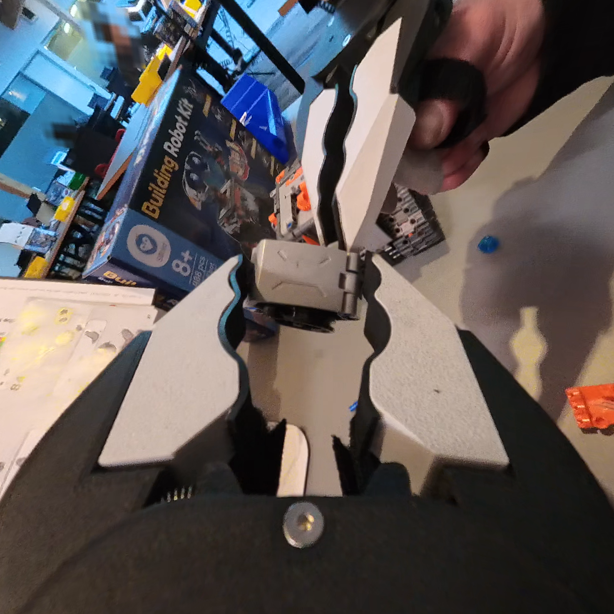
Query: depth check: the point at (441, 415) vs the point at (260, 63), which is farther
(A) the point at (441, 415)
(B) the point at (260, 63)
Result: (B)
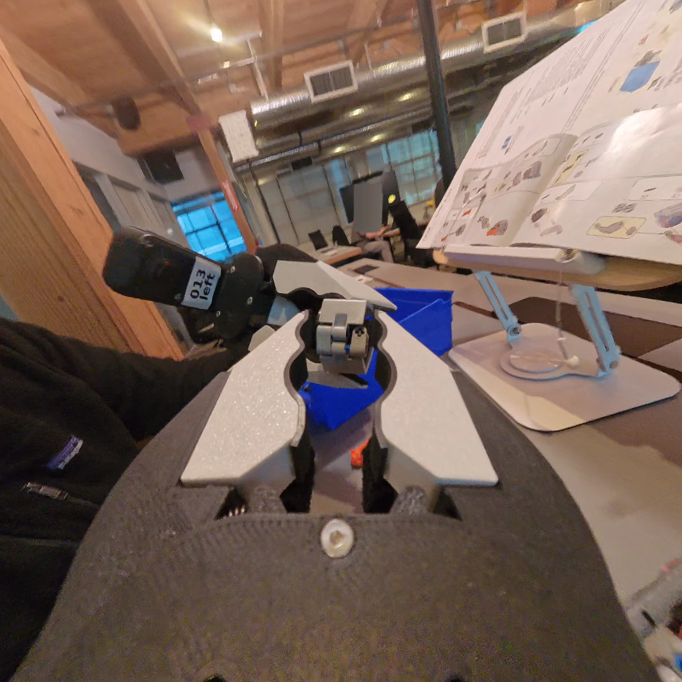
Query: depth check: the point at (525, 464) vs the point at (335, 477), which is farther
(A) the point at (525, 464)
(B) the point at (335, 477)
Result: (B)
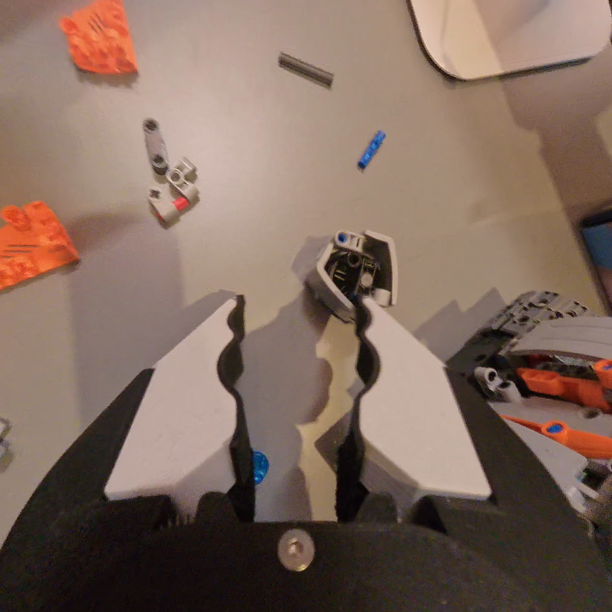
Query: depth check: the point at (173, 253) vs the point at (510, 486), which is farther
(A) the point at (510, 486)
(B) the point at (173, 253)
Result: (B)
